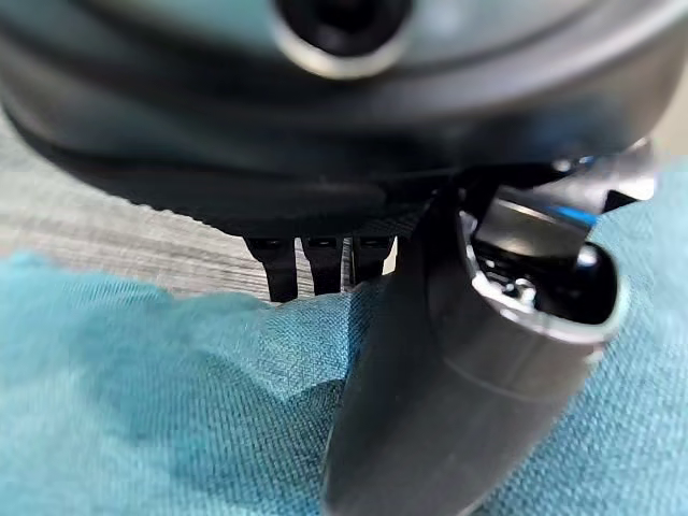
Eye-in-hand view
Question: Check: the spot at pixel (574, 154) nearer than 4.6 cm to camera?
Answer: nope

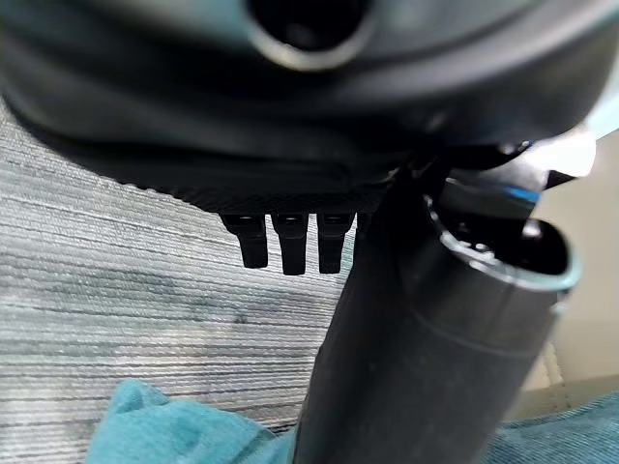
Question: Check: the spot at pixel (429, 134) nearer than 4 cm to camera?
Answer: nope

